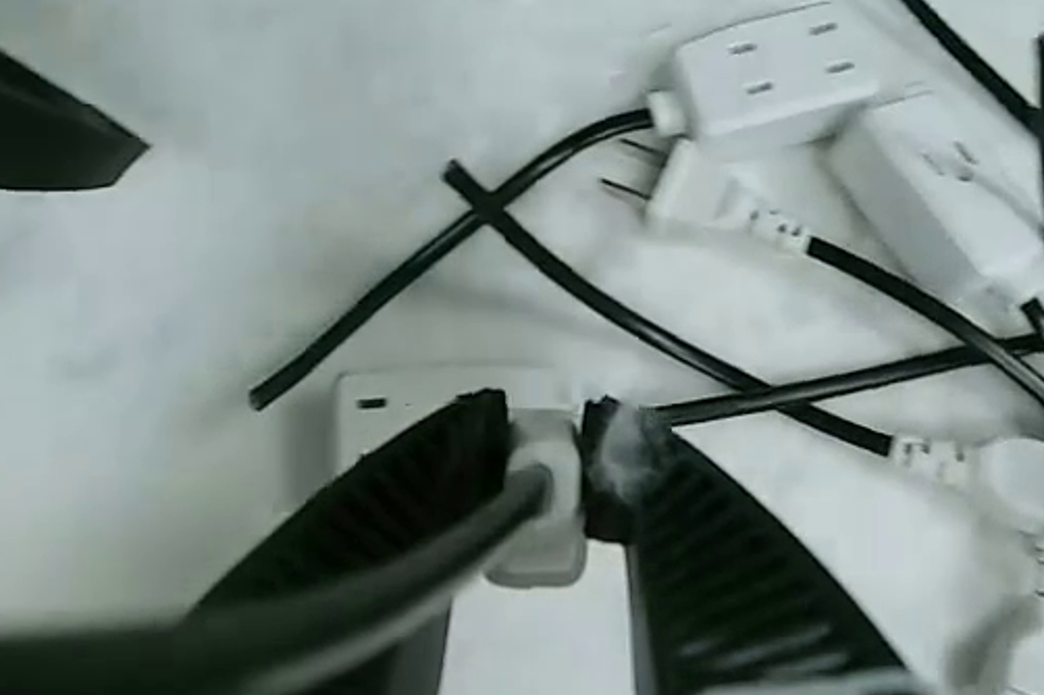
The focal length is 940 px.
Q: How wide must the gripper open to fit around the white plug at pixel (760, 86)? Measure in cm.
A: around 3.4 cm
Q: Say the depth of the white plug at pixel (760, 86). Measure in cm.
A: around 23.3 cm
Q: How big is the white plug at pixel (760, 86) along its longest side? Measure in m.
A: around 0.055 m
